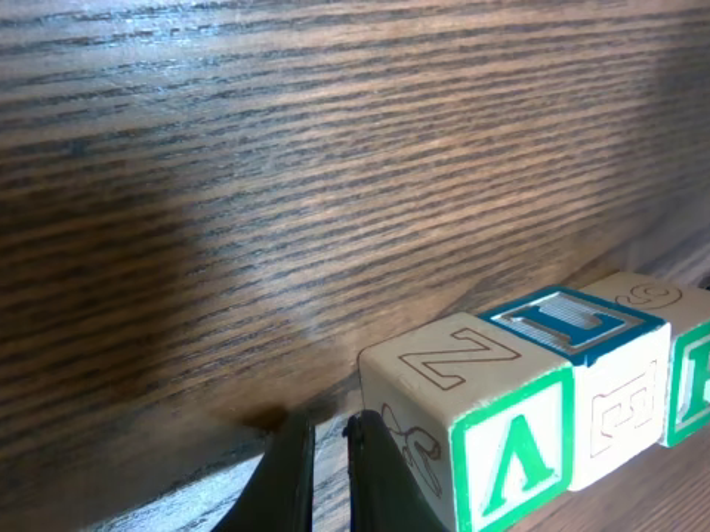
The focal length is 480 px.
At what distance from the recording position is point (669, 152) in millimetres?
141

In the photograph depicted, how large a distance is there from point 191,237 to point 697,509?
9.25 inches

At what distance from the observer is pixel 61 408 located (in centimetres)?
7.7

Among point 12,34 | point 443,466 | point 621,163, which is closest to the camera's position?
point 12,34

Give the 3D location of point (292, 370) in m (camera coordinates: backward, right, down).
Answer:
(-0.097, -0.013, 0.021)

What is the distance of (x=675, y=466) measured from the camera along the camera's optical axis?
0.19 metres

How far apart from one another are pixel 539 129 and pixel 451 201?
1.14 inches

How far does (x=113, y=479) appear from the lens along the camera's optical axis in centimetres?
8.4

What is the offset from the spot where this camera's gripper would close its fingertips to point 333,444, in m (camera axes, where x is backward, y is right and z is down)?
(-0.011, 0.002, 0.006)

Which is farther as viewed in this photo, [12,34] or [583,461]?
[583,461]

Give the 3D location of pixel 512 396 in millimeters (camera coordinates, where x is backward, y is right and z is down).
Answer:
(-86, 27, 23)

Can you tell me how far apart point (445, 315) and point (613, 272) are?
0.196ft

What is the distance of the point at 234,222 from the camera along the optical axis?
0.08 m

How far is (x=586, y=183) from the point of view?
127 millimetres

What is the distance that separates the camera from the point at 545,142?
4.58 inches

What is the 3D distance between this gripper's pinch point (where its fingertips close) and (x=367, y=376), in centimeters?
1.6

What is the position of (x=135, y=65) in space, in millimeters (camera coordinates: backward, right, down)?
(-71, -34, -31)

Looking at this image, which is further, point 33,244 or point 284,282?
point 284,282

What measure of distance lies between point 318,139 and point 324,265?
0.02 meters

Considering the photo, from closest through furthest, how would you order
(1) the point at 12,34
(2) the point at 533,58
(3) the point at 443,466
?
(1) the point at 12,34
(3) the point at 443,466
(2) the point at 533,58

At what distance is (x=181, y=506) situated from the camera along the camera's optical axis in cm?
9.1

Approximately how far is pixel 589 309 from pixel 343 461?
6.7 centimetres

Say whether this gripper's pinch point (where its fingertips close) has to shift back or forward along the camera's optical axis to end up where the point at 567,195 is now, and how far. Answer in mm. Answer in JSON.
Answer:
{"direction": "forward", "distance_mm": 29}

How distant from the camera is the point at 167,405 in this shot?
8.6cm

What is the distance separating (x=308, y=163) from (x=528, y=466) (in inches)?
2.73

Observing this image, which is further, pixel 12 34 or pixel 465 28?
pixel 465 28

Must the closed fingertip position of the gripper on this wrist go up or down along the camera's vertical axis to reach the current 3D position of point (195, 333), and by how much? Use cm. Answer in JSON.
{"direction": "up", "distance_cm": 2.2}
